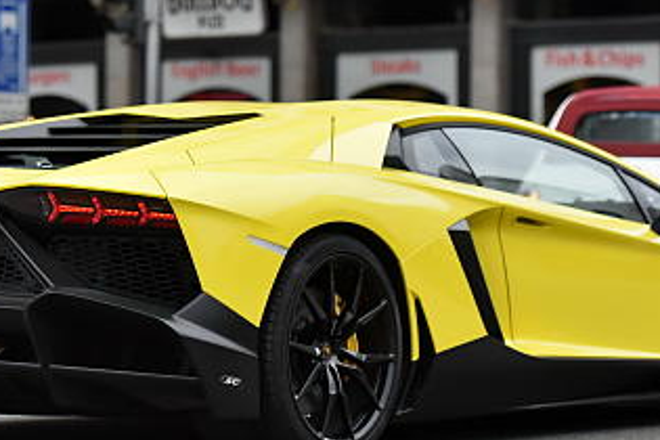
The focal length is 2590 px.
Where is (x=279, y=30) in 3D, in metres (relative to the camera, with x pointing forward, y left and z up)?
(33.40, 0.65, 2.44)

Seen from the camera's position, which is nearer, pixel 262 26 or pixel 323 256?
pixel 323 256

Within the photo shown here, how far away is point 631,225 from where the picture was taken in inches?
385

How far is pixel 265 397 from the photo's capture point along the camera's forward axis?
25.7ft

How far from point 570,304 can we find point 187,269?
7.00ft

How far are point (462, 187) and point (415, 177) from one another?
250 millimetres

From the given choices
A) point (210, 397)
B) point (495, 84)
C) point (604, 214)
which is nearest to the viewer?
point (210, 397)

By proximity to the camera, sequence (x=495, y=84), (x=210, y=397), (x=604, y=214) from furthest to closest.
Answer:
1. (x=495, y=84)
2. (x=604, y=214)
3. (x=210, y=397)

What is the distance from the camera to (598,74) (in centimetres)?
3090

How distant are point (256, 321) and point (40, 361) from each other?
2.16 feet

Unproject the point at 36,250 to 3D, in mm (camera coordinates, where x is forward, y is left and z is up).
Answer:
(7729, 878, -91)

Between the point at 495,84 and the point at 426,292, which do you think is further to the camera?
the point at 495,84

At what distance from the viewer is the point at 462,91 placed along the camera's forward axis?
32.2 metres

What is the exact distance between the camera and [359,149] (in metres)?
8.60

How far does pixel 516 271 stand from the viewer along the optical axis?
9056 mm

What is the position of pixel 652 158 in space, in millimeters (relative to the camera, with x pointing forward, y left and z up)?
(15745, -1944, 371)

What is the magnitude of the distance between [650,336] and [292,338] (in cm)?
221

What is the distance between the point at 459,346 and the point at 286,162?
3.04 ft

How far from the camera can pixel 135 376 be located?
769 cm

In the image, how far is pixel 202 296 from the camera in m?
7.67

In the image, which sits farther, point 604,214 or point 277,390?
point 604,214

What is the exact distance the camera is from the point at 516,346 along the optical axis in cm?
900

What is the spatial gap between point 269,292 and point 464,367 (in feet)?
3.68
